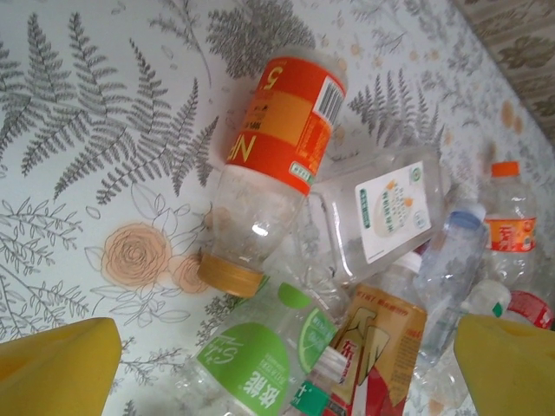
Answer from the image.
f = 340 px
Measure the orange-labelled bottle at column 282, row 130 to the green-labelled bottle at column 252, row 368, straight line.

~14.0 centimetres.

I'm trying to figure out if the green-labelled bottle at column 252, row 368 or the red-and-gold tea bottle at column 377, row 347 is closer to the camera. Which?

The green-labelled bottle.

between the orange-capped bottle at column 509, row 221 and the white label at column 381, row 212 which is further from camera

The orange-capped bottle.

Would you say the orange-labelled bottle at column 282, row 130 or the point at column 527, row 142 is farther from the camera?

The point at column 527, row 142.

Checking: how far is the point at column 329, row 305 from my camera right now?

~25.6 centimetres.

What's the distance to the point at column 144, row 223 from the camera position?

~21.1 centimetres.

From the camera, how far is the point at column 237, row 162?

~20.3 centimetres.

The point at column 121, row 193 is how far from the camera?

~20.2 centimetres.

